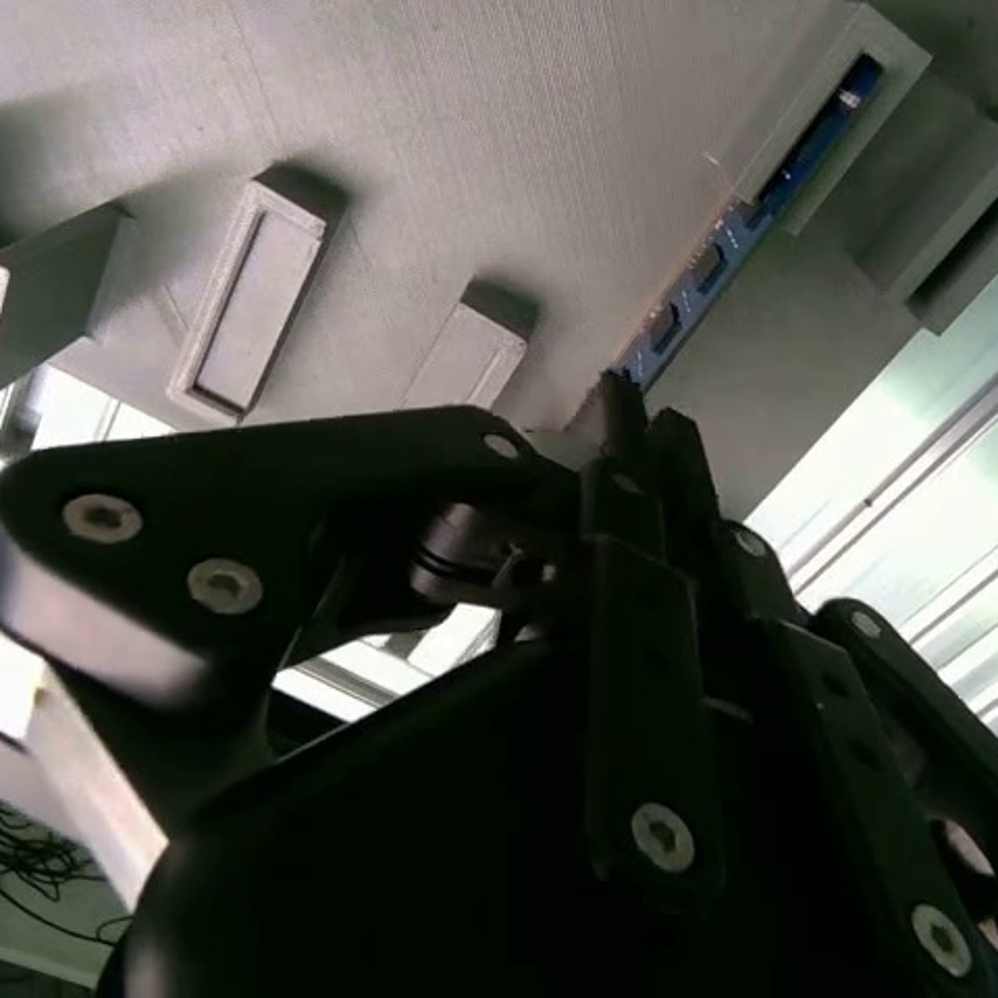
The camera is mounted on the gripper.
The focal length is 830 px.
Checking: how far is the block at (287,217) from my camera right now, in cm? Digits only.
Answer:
16.4
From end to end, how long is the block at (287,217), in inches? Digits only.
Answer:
2.3
